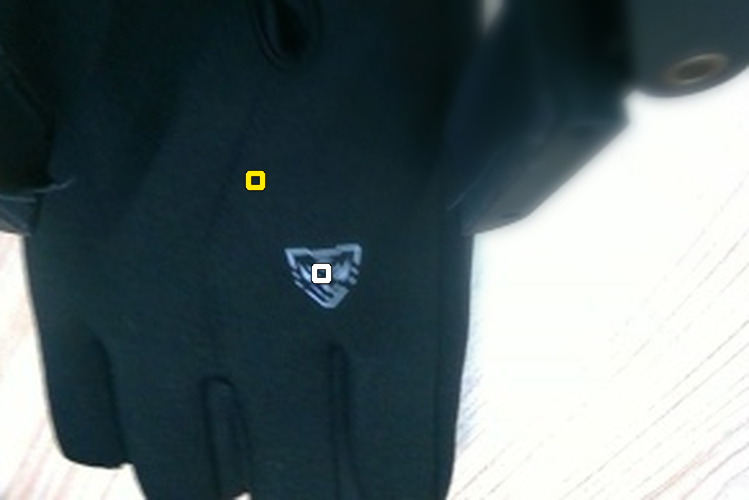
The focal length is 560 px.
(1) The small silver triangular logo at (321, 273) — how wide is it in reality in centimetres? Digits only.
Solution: 1.5
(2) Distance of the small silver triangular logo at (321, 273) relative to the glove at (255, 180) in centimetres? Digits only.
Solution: 2.8
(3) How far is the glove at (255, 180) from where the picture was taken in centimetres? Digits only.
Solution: 12.3
